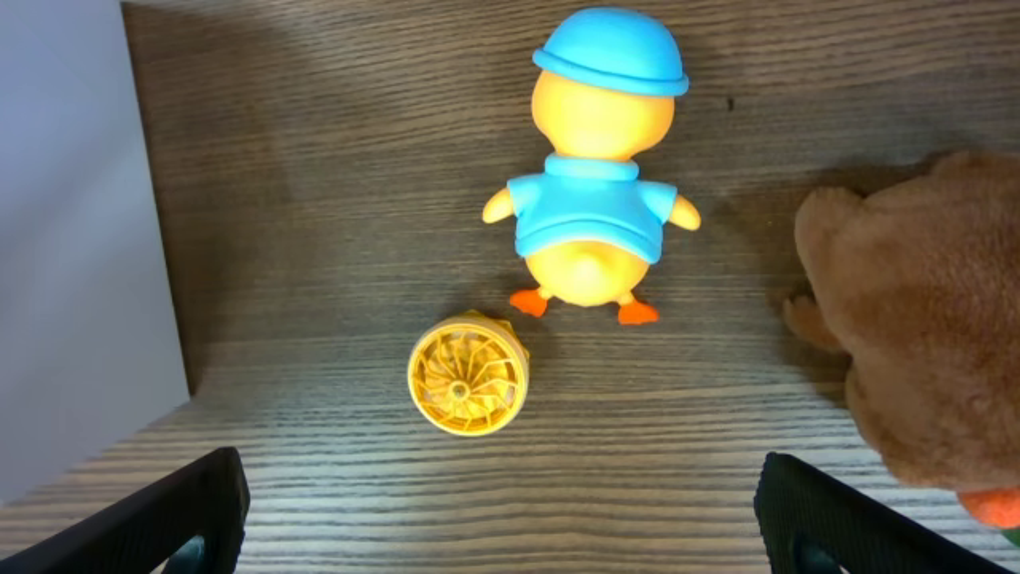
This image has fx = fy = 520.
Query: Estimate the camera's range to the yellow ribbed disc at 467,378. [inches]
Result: 8.5 inches.
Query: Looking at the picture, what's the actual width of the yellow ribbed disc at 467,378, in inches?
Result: 2.0 inches.
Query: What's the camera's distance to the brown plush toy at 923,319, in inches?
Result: 5.9 inches.
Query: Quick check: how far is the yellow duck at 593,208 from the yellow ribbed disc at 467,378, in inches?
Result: 3.5 inches.
